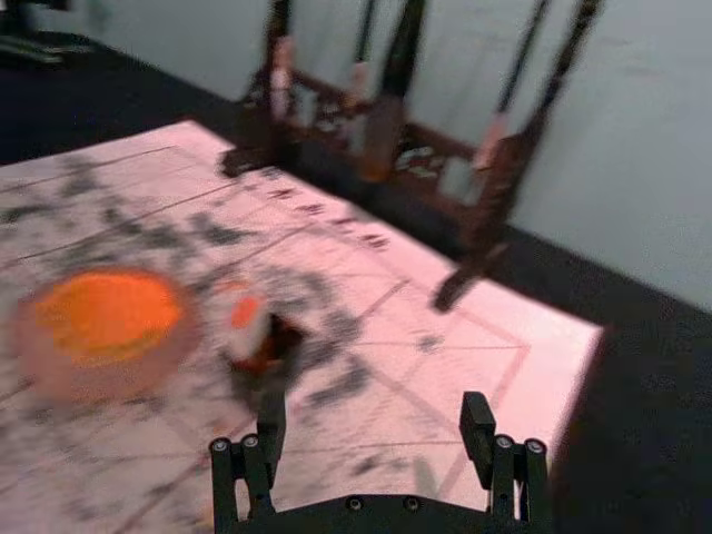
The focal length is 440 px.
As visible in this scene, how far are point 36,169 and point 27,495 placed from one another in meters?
0.305

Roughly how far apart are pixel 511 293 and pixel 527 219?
0.121 m

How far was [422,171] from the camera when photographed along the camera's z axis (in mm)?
346

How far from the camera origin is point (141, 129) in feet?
1.588

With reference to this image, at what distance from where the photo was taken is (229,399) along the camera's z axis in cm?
24.0

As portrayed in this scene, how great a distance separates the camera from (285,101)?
409 mm

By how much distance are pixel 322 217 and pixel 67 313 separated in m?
0.214

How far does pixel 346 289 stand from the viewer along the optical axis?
326 millimetres

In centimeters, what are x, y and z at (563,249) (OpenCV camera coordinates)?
(20.6, -1.7, 42.7)

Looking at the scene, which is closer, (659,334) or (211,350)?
(211,350)

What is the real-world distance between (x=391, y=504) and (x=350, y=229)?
0.303 m

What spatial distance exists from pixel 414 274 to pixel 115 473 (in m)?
0.239

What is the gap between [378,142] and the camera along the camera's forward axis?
0.327 meters

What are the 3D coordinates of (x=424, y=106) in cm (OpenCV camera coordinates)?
(7.4, -16.8, 45.5)

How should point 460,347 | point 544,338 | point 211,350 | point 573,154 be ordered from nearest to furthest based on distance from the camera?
point 211,350, point 460,347, point 544,338, point 573,154

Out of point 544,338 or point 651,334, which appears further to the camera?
point 651,334

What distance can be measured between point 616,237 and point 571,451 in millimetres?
237

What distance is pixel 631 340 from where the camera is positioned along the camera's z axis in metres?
0.335

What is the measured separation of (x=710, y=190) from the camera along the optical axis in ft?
1.151

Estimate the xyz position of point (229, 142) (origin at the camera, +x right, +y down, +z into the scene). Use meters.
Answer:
(-0.139, -0.140, 0.492)

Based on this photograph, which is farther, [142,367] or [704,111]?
[704,111]

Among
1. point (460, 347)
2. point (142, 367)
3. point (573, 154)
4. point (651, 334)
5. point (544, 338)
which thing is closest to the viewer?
point (142, 367)

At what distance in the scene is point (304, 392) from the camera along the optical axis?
25.1 cm
